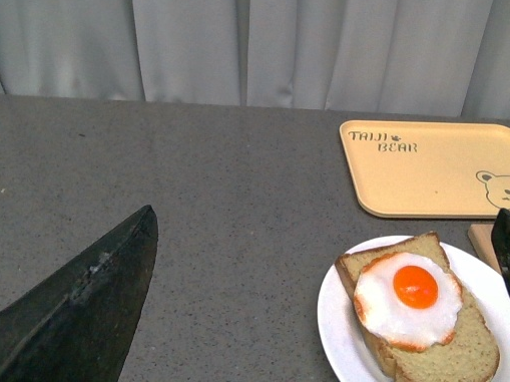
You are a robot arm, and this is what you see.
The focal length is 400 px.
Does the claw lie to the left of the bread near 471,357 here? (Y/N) Y.
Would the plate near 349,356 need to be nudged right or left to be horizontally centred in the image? Left.
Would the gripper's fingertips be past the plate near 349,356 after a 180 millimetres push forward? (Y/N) Y.
